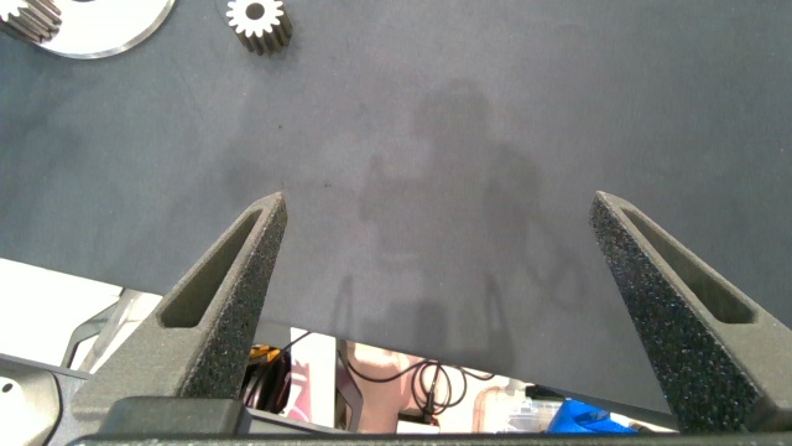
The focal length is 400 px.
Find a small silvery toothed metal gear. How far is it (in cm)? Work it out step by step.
Location: (260, 22)
Opposite edges: (232, 27), (291, 27)
Size in the image = 291 - 232 = 59 px
Real size ~ 4.3 cm
Distance = focal length * real size / size in the image = 400 * 4.3 / 59 = 29.2 cm
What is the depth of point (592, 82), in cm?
31.2
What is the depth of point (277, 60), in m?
0.32
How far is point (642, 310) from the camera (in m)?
0.10
